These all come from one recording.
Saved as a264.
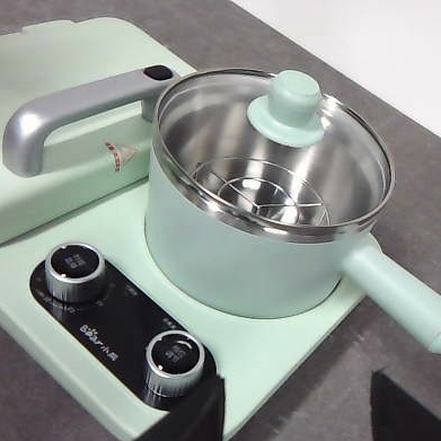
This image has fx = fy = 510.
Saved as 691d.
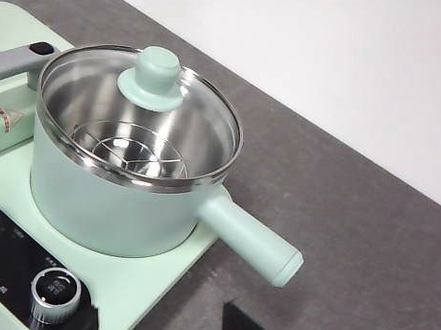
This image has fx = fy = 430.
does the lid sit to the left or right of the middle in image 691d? Left.
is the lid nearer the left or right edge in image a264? Right.
